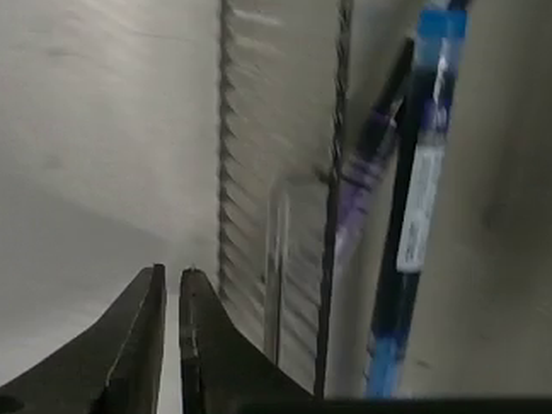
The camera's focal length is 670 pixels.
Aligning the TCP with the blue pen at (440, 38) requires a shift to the right.
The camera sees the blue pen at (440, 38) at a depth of 0.15 meters.
